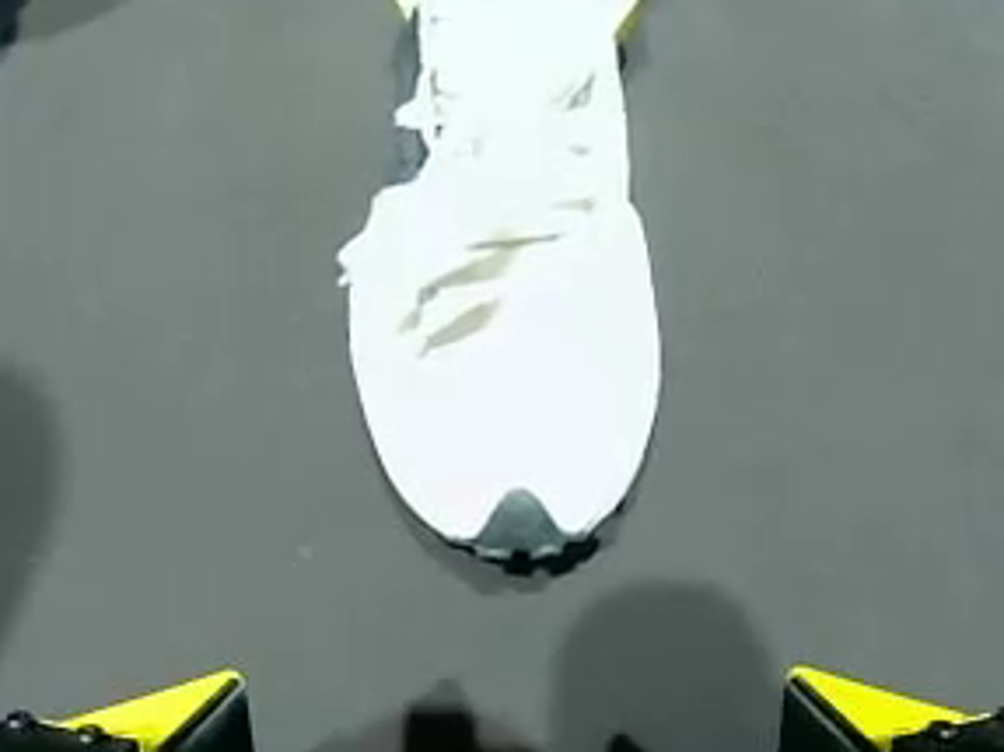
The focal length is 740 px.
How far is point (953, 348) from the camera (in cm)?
27.6
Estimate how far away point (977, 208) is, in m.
0.308
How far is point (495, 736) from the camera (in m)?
0.224
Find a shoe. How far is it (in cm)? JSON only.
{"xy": [502, 285], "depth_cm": 20.9}
